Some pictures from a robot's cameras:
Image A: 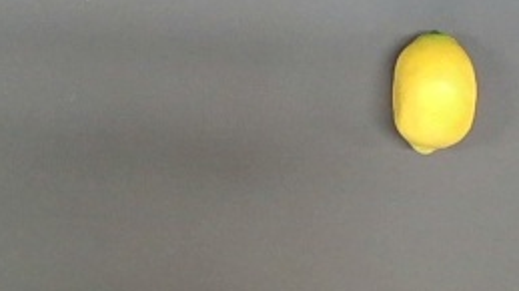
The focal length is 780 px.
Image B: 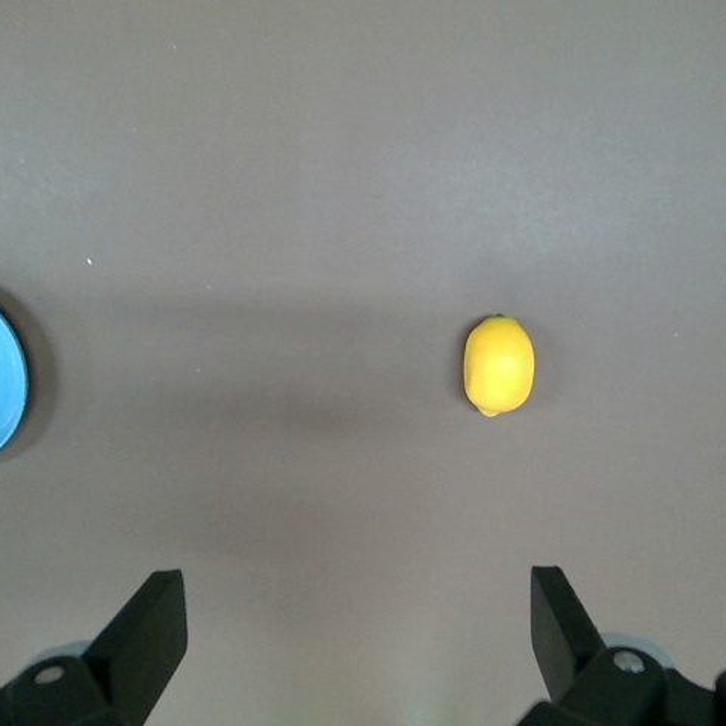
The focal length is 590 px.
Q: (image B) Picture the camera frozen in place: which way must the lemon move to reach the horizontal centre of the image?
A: left
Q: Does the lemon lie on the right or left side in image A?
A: right
